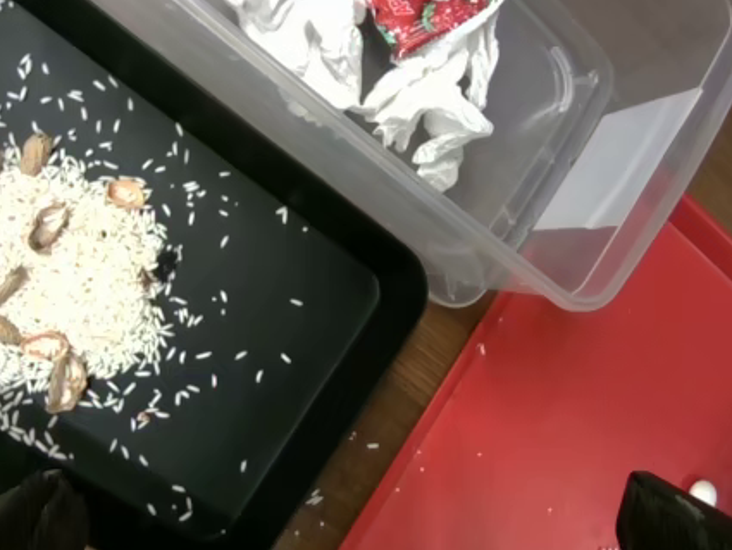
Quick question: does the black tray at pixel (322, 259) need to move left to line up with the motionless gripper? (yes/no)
No

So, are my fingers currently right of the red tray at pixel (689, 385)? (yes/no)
No

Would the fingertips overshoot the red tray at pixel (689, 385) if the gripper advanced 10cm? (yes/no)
No

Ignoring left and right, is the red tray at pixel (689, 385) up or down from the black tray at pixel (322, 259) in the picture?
Down

